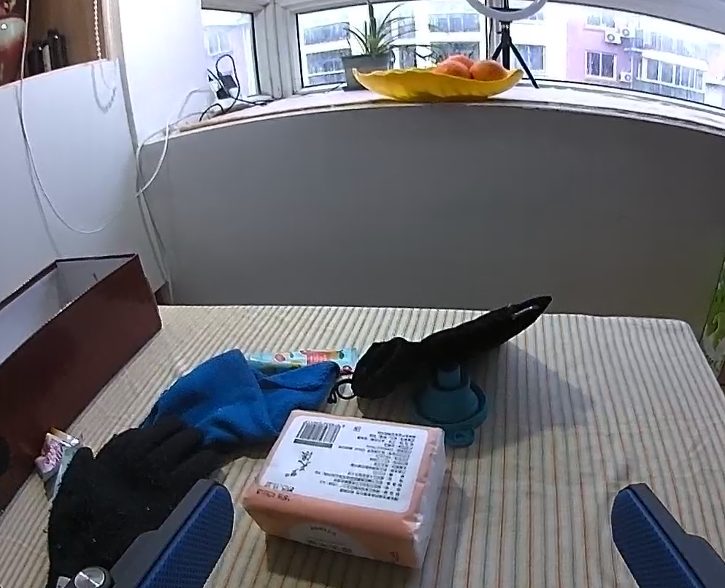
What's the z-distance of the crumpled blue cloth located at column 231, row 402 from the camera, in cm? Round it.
36 cm.

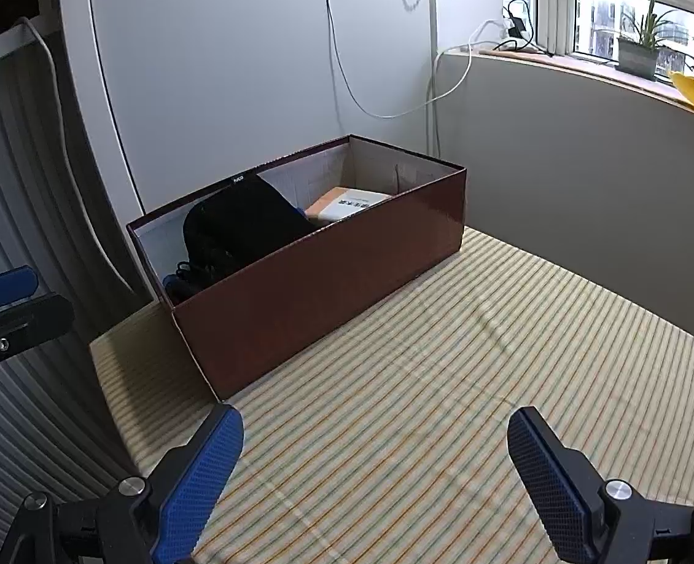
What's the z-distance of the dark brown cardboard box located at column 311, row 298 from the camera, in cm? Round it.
27 cm.

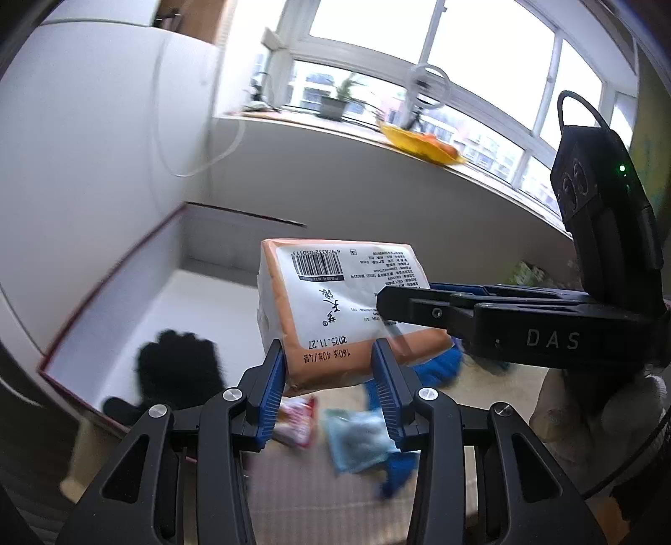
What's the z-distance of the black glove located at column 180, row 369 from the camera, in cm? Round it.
22 cm.

